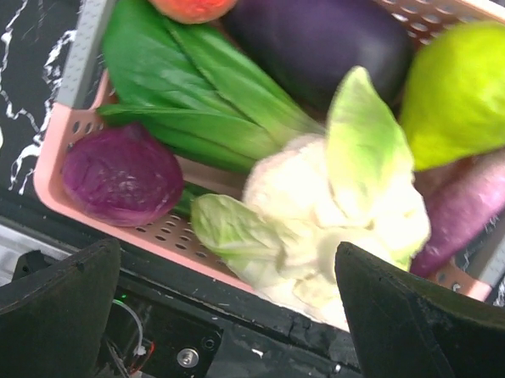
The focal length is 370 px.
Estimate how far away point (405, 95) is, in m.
0.219
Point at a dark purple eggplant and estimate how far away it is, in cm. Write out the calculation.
Pixel: (305, 38)
Edge pixels: (249, 56), (412, 56)
Apparent size = 412 − 249 = 163 px
Physical size ≈ 10.1 cm
Distance from the camera = focal length × physical size / apparent size = 370 × 10.1 / 163 = 22.9 cm
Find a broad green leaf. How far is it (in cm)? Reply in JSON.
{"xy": [368, 157], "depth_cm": 17.7}
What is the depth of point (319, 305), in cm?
21.1
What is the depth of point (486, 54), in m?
0.178
